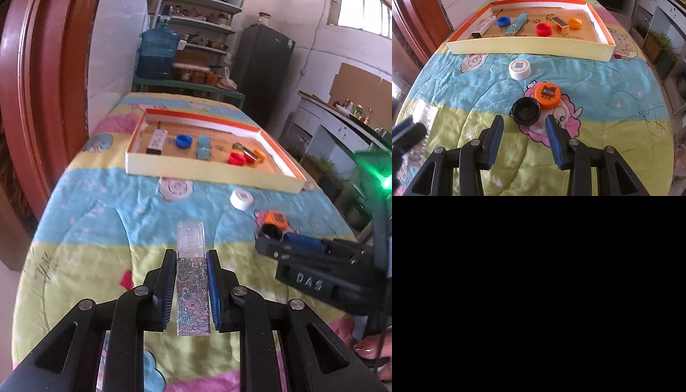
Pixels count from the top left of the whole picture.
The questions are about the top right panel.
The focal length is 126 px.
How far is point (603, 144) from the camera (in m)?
0.103
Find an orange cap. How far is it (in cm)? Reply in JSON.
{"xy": [547, 95], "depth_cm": 13.5}
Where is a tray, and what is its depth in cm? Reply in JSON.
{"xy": [531, 48], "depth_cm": 18.5}
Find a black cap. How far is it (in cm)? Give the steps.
Location: (526, 111)
Opposite edges: (514, 103), (538, 119)
Span in the image = √((538 − 514)² + (119 − 103)²) = 29 px
Actual span ≈ 3.2 cm
Depth = focal length × actual span / span in the image = 126 × 3.2 / 29 = 13.9 cm
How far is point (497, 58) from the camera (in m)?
0.199
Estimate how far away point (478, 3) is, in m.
0.439
